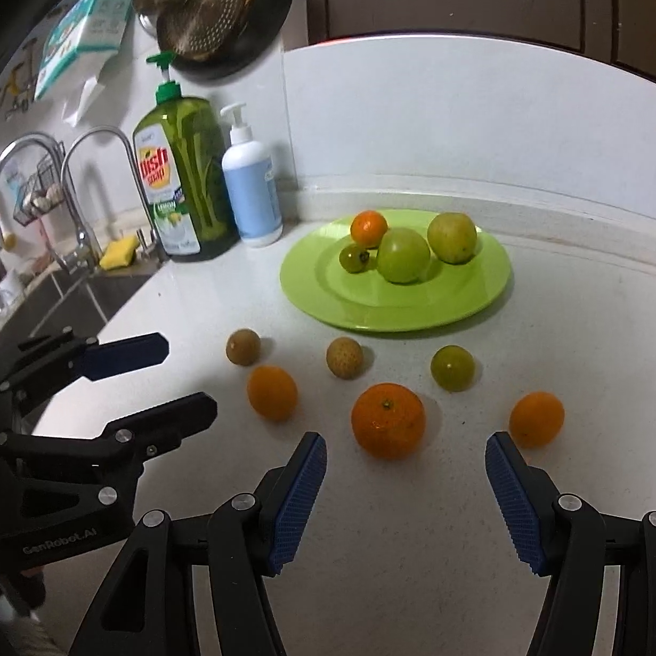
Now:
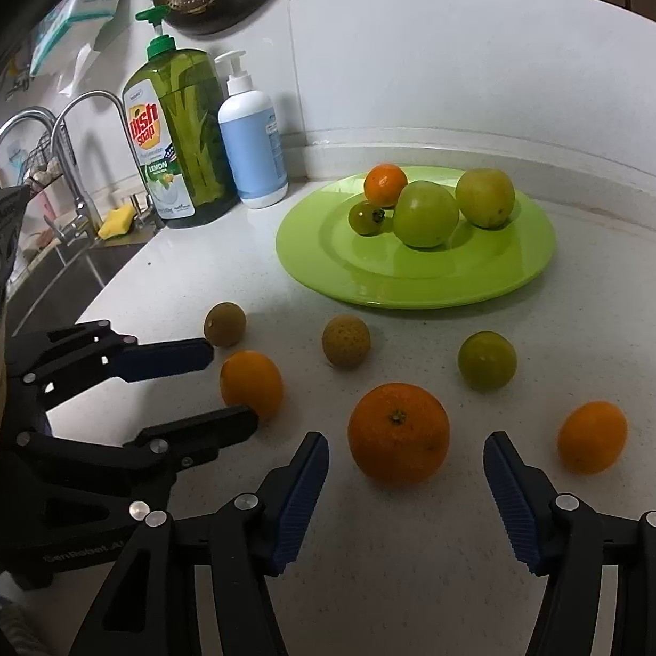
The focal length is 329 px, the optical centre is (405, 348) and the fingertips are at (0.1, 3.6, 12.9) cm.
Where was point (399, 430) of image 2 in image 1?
[389, 413]
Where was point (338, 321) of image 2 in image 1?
[338, 341]
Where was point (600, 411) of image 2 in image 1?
[540, 398]
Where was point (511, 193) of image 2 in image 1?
[474, 233]
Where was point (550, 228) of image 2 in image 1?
[507, 259]
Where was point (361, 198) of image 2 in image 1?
[349, 240]
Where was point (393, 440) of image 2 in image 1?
[385, 421]
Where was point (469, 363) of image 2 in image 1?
[439, 369]
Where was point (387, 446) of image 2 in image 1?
[381, 425]
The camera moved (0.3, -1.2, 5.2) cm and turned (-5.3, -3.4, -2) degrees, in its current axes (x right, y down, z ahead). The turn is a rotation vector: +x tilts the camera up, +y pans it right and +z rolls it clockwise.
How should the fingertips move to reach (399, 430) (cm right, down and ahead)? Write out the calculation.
In image 1: (389, 413)
Lens distortion: small
Corrected for the turn = (389, 413) rotated by (5.3, 3.4, 2) degrees = (407, 382)
Parallax in y = 382 − 430 = -48 px
Pixels from centre = 382 − 348 = 34 px
Depth = (focal length × move down − pixels from centre × move ahead) ÷ parallax = (329 × (-1.2) − 34 × 5.2) ÷ (-48) = (-394.8 − 176.8) ÷ (-48) = -571.6 ÷ (-48) = 11.9 cm
Right of the camera = (x − centre x) × depth ÷ focal length = (399 − 405) × 11.9 ÷ 329 = -0.2 cm
Down from the camera = (y − centre y) × depth ÷ focal length = (430 − 348) × 11.9 ÷ 329 = 3.0 cm
From the fingertips = (right, down, depth) − fingertips = (-0.2, 3.0, 11.9) − (0.1, 3.6, 12.9) = (-0.3, -0.6, -1.0) cm
If I closed now, would that point be between the fingertips? yes
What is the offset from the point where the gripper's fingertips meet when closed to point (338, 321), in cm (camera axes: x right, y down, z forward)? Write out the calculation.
In image 1: (338, 341)
Lens distortion: small
Corrected for the turn = (338, 341) rotated by (5.3, 3.4, 2) degrees = (359, 309)
Parallax in x = 359 − 338 = 21 px
Pixels from centre = 359 − 405 = -46 px
Depth = (focal length × move right − pixels from centre × move ahead) ÷ parallax = (329 × 0.3 − (-46) × 5.2) ÷ 21 = (98.7 − (-239.2)) ÷ 21 = 337.9 ÷ 21 = 16.1 cm
Right of the camera = (x − centre x) × depth ÷ focal length = (338 − 405) × 16.1 ÷ 329 = -3.3 cm
Down from the camera = (y − centre y) × depth ÷ focal length = (321 − 348) × 16.1 ÷ 329 = -1.3 cm
From the fingertips = (right, down, depth) − fingertips = (-3.3, -1.3, 16.1) − (0.1, 3.6, 12.9) = (-3.4, -4.9, 3.2) cm
If I closed now, would that point be between the fingertips? no
